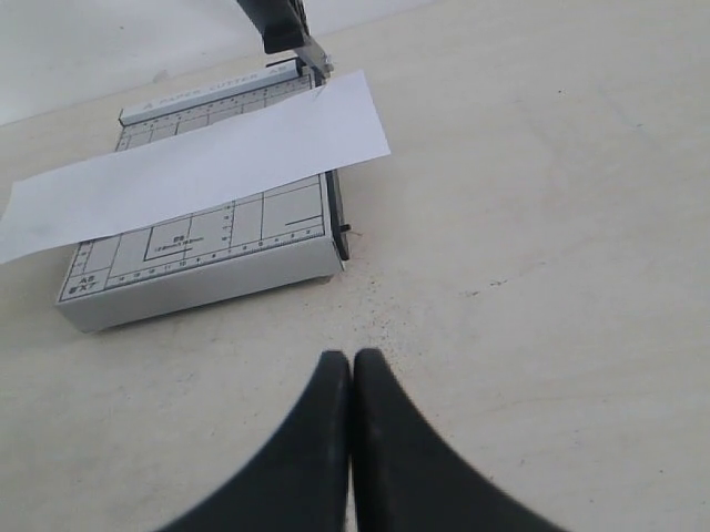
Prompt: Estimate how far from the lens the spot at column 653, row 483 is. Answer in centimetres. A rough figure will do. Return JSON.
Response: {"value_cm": 23}

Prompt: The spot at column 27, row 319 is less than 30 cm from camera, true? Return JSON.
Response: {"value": false}

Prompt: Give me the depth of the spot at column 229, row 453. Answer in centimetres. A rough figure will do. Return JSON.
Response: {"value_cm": 28}

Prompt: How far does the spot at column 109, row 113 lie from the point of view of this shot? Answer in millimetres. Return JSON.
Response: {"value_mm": 598}

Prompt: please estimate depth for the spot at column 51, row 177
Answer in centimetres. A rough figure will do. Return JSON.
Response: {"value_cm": 44}

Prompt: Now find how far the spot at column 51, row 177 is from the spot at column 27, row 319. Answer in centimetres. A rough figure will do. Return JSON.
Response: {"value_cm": 12}

